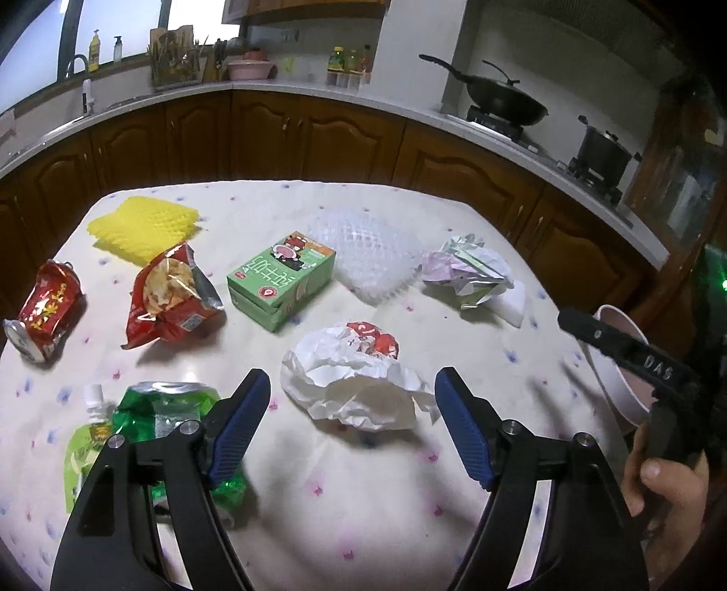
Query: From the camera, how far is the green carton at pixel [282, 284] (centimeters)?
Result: 20.7
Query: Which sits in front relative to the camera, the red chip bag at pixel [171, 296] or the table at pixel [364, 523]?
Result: table
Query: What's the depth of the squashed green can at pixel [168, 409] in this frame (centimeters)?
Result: 12.0
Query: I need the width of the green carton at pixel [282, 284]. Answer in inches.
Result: 2.2
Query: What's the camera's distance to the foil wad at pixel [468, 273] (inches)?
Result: 9.1
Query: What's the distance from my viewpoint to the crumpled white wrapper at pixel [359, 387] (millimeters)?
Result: 130
